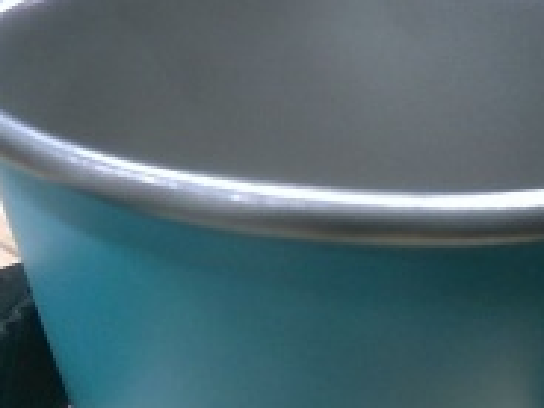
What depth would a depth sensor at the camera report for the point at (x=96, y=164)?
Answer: 1.8 inches
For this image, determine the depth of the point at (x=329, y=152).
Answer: 4.6 inches
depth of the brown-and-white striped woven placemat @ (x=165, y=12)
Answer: I can't tell, because I don't see any brown-and-white striped woven placemat.
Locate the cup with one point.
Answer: (x=362, y=338)
